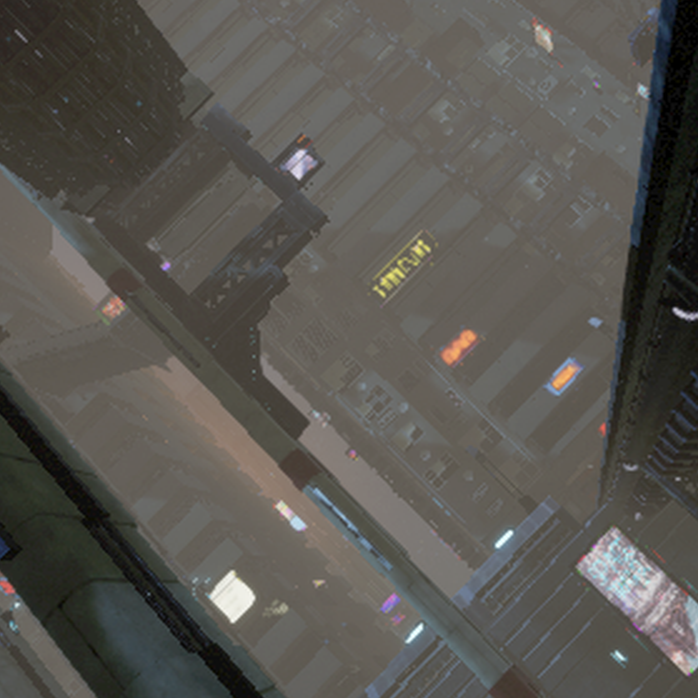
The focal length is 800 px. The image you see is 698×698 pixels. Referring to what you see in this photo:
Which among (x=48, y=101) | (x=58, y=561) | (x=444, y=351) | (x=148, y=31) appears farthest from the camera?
(x=444, y=351)

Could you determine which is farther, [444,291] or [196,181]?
[444,291]

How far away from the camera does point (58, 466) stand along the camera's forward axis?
32.6ft

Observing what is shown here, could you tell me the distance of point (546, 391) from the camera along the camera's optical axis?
4521 cm

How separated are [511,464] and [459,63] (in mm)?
29777

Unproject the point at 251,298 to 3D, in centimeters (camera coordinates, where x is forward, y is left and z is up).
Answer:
(2787, 306, 162)

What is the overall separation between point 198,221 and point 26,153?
1697cm

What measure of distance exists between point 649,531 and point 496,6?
40.7 m

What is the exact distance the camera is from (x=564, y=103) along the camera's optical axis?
175ft

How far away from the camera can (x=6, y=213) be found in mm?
71417

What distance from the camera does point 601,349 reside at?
4501cm

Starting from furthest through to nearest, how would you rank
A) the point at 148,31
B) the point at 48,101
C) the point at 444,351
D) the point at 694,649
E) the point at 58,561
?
the point at 444,351 → the point at 694,649 → the point at 148,31 → the point at 48,101 → the point at 58,561

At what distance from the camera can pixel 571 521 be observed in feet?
112

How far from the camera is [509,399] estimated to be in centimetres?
4611

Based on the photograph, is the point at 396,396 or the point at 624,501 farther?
the point at 396,396

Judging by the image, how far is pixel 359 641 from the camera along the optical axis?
52.8 metres

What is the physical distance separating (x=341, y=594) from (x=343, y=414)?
52.4 feet

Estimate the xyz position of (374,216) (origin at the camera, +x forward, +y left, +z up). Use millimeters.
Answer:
(52011, -1954, 8398)

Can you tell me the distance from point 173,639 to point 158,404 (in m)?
58.5

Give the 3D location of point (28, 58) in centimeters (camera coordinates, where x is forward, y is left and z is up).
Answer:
(2090, 745, 690)

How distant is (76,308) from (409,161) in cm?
3392

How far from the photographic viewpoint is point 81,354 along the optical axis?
49.3m

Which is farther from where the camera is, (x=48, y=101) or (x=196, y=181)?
(x=196, y=181)
